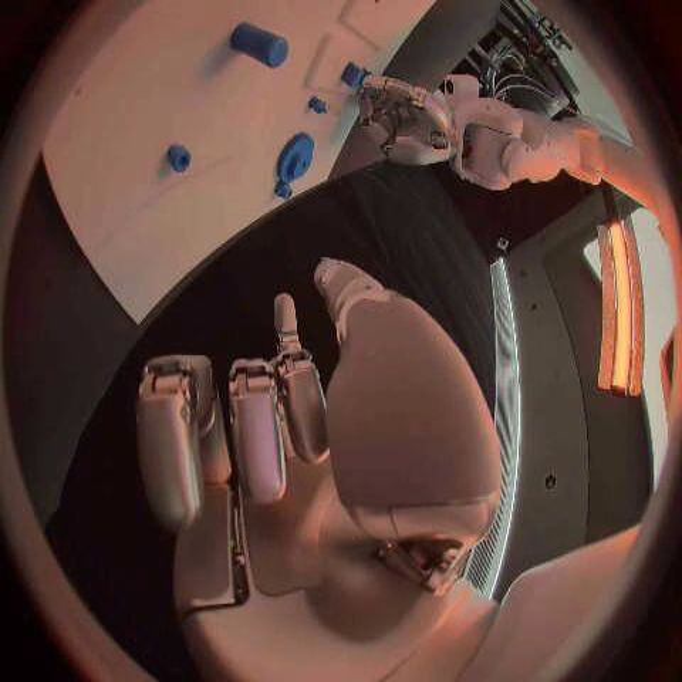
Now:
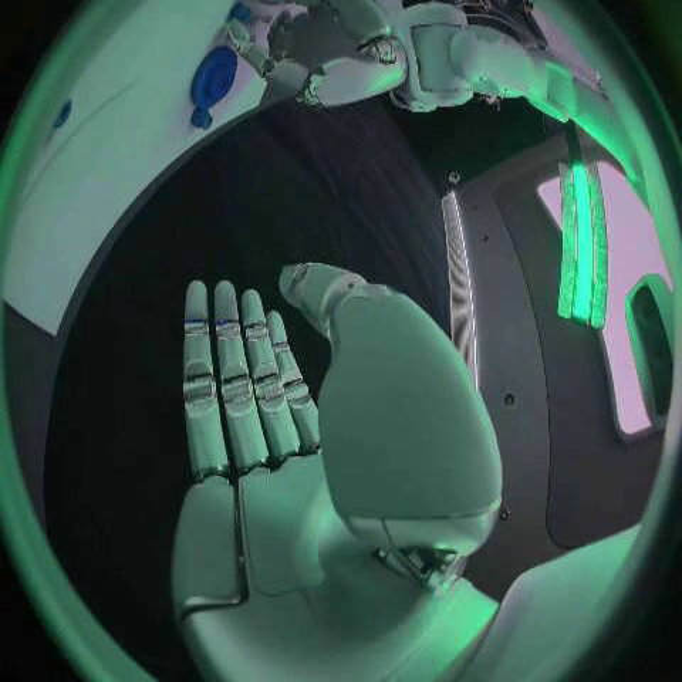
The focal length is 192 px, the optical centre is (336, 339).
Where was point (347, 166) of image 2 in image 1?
[400, 233]
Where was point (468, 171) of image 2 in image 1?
[516, 236]
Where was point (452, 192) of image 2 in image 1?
[500, 258]
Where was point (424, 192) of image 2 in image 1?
[473, 261]
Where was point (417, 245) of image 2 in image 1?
[464, 313]
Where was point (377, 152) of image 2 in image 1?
[428, 220]
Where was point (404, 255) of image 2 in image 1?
[451, 323]
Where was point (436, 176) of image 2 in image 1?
[486, 245]
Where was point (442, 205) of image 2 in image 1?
[490, 271]
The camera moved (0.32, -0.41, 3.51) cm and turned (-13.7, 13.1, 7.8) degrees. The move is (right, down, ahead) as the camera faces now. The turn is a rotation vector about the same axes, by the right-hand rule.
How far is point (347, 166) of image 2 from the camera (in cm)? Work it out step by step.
In image 1: (400, 233)
Lens distortion: too large to triangulate
Depth ≈ 93.2 cm
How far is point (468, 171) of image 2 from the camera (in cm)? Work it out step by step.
In image 1: (516, 236)
Lens distortion: too large to triangulate
Depth ≈ 190.5 cm
